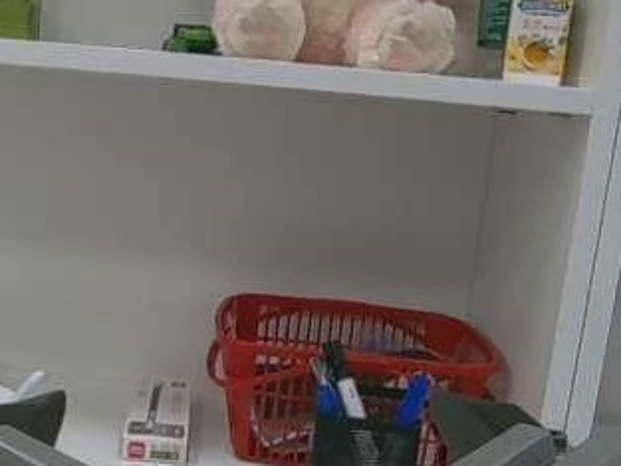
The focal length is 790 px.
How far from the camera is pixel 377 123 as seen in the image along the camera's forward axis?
783 millimetres

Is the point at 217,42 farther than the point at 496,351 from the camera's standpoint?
No

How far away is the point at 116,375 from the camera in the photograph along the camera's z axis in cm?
80.9

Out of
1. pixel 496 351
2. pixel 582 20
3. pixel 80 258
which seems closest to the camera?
pixel 582 20

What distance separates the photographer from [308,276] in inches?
31.68

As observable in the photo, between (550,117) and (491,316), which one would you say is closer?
(550,117)

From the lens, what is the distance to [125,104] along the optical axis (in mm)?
765

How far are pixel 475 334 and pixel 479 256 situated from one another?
90 mm

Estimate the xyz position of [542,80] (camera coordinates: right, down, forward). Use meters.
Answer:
(0.163, -0.109, 0.580)

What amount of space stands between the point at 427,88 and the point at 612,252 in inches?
6.80

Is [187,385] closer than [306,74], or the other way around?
[306,74]

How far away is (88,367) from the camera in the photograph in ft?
2.65

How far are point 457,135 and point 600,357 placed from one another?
28.2 centimetres

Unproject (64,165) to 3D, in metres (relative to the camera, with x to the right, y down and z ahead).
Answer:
(-0.250, -0.068, 0.771)

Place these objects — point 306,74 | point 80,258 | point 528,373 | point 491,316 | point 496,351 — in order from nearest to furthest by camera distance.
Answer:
point 306,74
point 528,373
point 496,351
point 491,316
point 80,258

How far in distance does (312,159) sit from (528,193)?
213 mm

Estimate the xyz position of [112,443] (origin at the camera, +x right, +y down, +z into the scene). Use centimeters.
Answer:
(-17.3, 18.4, 66.9)

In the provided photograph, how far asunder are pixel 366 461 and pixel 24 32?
18.52 inches

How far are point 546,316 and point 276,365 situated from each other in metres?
0.21

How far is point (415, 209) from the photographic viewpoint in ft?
2.62

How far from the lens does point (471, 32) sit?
680 millimetres

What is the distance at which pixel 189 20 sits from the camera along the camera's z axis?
29.24 inches

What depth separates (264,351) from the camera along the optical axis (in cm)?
62.6
